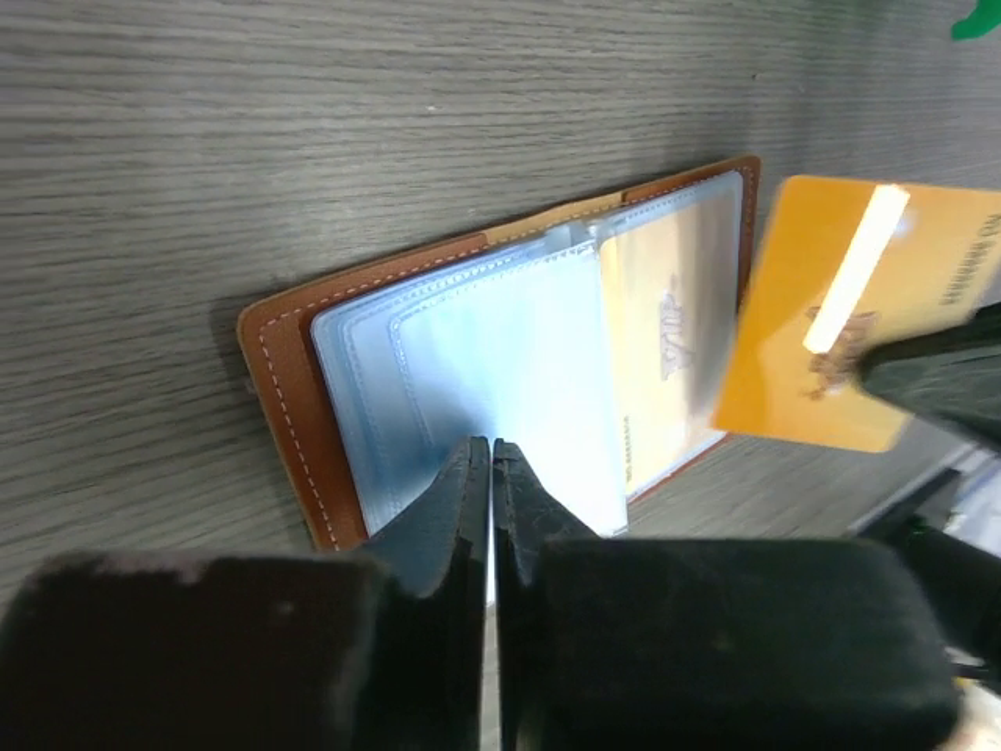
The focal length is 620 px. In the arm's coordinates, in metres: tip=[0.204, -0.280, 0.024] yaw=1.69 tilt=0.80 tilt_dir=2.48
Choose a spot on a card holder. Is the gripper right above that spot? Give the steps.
Card holder: at (290, 366)
Spot straight below the gripper: (460, 437)
Gap right in the image: about -0.043 m
Gap up in the image: about 0.028 m
Image right, in the arm's axes = (cos(yaw), sin(yaw)) = (cos(1.69), sin(1.69)) = (-0.119, 0.993)
Image up, in the arm's axes = (-sin(yaw), cos(yaw)) = (-0.993, -0.119)
Move = gap right * image right + gap up * image up = -0.043 * (-0.119, 0.993) + 0.028 * (-0.993, -0.119) = (-0.023, -0.046) m
Target = tip + move = (0.204, -0.280) + (-0.023, -0.046) = (0.181, -0.326) m
Length of the move = sqrt((-0.023)^2 + (-0.046)^2) = 0.051 m
Lined up (within 0.02 m)? 0.051 >= 0.02, so no
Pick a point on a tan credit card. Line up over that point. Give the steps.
Tan credit card: at (867, 265)
Spot straight below the gripper: (460, 437)
Gap right in the image: about 0.090 m
Gap up in the image: about 0.043 m
Image right, in the arm's axes = (cos(yaw), sin(yaw)) = (cos(1.69), sin(1.69)) = (-0.119, 0.993)
Image up, in the arm's axes = (-sin(yaw), cos(yaw)) = (-0.993, -0.119)
Move = gap right * image right + gap up * image up = 0.090 * (-0.119, 0.993) + 0.043 * (-0.993, -0.119) = (-0.053, 0.084) m
Target = tip + move = (0.204, -0.280) + (-0.053, 0.084) = (0.151, -0.196) m
Length of the move = sqrt((-0.053)^2 + 0.084^2) = 0.099 m
Lined up before moving (within 0.02 m)? 0.099 >= 0.02, so no
